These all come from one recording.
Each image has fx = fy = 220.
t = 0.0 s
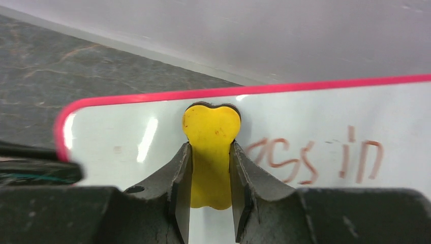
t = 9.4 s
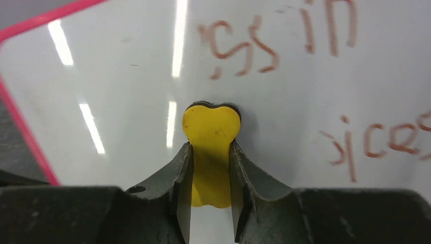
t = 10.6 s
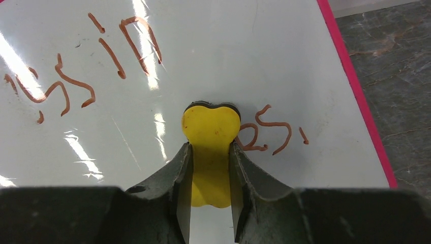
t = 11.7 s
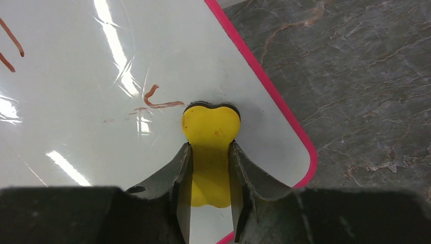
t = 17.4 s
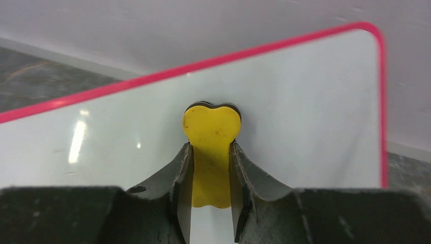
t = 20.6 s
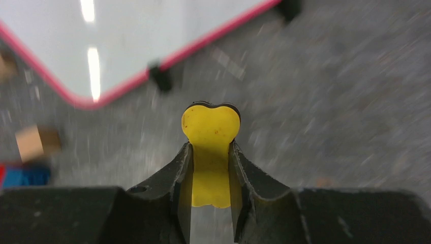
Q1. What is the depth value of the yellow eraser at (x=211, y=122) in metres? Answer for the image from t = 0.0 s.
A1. 0.137 m.

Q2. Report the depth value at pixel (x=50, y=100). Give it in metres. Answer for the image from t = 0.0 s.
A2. 0.376 m.

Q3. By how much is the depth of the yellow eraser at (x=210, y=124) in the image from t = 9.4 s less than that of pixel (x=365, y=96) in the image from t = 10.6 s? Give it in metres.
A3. 0.105 m.

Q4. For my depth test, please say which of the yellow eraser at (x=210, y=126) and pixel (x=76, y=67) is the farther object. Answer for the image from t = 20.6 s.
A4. Pixel (x=76, y=67).

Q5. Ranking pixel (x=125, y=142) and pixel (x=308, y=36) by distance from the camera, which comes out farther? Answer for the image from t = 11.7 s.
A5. Pixel (x=308, y=36).

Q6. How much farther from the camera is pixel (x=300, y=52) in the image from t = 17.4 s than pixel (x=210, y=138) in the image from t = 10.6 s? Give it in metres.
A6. 0.021 m.

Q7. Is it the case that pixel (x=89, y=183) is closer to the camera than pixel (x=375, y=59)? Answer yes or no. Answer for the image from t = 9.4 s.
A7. No.

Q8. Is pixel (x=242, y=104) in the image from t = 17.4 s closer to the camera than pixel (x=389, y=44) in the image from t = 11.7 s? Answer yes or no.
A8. Yes.

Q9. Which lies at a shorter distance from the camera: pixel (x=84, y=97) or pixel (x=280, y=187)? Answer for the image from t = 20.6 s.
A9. Pixel (x=280, y=187).

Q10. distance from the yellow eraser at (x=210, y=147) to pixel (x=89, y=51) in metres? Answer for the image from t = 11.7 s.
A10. 0.093 m.

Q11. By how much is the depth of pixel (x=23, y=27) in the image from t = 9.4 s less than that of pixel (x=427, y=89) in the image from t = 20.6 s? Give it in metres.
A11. 0.079 m.

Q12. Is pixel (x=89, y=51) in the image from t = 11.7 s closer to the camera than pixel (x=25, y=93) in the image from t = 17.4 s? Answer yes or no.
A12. Yes.

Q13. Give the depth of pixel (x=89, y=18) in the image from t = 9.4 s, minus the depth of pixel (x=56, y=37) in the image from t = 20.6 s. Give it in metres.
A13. -0.047 m.

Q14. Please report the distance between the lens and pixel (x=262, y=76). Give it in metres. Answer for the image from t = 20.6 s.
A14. 0.237 m.

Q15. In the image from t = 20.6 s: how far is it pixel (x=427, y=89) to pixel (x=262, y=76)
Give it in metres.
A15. 0.165 m.

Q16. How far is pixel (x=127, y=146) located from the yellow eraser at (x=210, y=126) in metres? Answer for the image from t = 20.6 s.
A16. 0.140 m.

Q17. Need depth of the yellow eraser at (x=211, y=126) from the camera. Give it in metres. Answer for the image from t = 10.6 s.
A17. 0.136 m.

